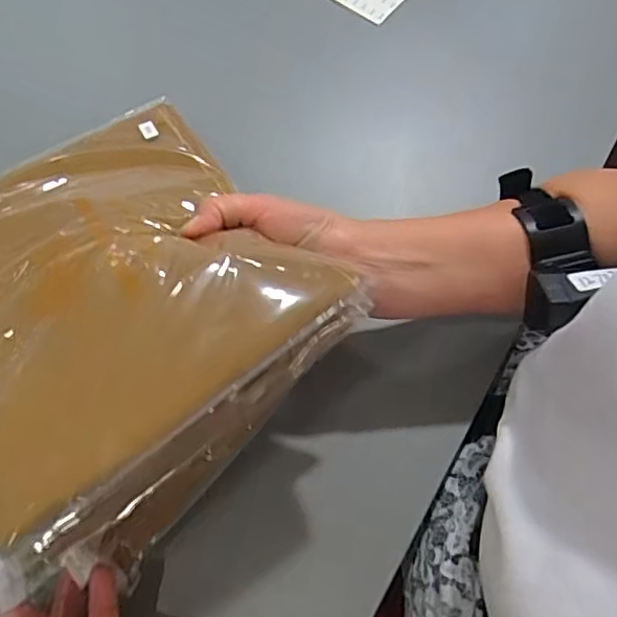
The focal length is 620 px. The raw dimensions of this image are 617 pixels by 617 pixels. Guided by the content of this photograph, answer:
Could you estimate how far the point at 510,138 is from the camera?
895 mm

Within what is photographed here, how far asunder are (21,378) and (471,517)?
27.5 centimetres

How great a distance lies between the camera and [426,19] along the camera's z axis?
72.7 centimetres

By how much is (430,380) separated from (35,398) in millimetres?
249

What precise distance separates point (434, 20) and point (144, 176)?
19.36 inches

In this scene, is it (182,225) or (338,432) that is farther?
(338,432)

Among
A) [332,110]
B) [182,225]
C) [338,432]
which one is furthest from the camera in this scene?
[332,110]

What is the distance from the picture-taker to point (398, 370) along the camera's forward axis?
43.9cm

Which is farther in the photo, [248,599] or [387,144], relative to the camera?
[387,144]

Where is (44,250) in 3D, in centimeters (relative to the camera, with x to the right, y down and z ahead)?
(-15.4, -3.7, 37.1)

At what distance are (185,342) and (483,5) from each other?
600mm

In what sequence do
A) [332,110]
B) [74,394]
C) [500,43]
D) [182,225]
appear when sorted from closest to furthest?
1. [74,394]
2. [182,225]
3. [500,43]
4. [332,110]

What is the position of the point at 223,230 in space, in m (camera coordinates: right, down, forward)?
(-0.050, -0.049, 0.372)

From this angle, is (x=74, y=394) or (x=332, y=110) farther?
(x=332, y=110)

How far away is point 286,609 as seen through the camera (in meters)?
0.389

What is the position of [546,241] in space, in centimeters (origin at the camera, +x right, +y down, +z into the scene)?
(14.2, -4.1, 35.8)

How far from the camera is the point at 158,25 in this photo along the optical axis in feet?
2.995

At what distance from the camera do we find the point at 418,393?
435 mm

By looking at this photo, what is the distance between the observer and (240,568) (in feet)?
1.307

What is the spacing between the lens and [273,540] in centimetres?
40.3

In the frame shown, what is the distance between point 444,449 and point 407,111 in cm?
61.0

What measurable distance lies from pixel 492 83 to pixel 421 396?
1.858 feet

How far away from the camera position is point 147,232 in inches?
14.49
